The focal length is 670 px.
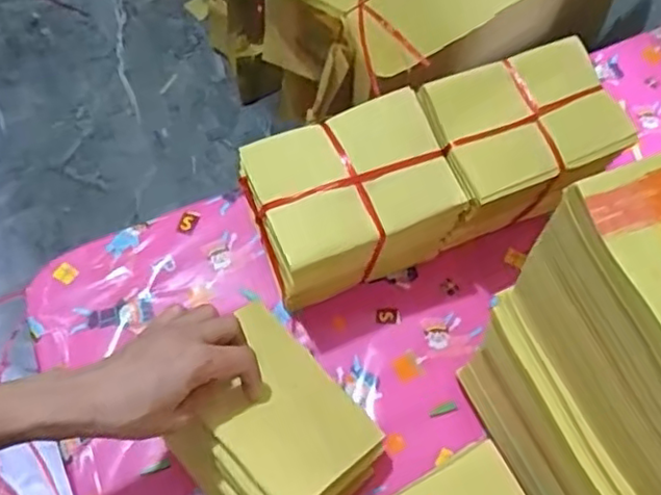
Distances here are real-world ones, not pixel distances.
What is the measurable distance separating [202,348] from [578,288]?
0.248m

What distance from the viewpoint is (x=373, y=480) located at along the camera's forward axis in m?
0.577

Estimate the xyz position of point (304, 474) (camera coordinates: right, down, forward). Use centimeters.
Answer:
(-2.1, 18.5, 54.5)

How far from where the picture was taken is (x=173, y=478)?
578mm

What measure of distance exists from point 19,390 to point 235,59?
4.155ft

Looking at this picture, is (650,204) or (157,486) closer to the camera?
(650,204)

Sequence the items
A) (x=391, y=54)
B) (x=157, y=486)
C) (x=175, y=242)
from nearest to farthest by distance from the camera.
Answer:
(x=157, y=486) < (x=175, y=242) < (x=391, y=54)

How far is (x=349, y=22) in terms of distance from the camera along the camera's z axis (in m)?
0.814

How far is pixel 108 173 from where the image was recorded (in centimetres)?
154.5

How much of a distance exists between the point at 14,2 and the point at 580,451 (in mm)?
1816

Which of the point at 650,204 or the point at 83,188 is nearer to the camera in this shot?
the point at 650,204

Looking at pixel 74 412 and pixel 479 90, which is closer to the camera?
pixel 74 412

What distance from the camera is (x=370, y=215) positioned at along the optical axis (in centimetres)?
54.2

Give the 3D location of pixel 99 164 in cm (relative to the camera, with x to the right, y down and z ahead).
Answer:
(-53.5, -19.2, 155.1)

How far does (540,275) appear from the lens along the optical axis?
0.434m

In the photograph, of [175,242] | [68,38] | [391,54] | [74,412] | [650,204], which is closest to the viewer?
[650,204]

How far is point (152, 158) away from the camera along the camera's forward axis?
1546 millimetres

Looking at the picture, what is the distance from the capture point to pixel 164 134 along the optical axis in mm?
1607

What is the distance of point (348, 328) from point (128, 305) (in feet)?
0.685

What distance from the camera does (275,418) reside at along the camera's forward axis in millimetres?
560

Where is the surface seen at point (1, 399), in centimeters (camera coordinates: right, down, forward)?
(-19.9, 9.2, 40.6)

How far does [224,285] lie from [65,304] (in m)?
0.155

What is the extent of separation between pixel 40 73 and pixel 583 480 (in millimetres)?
1635
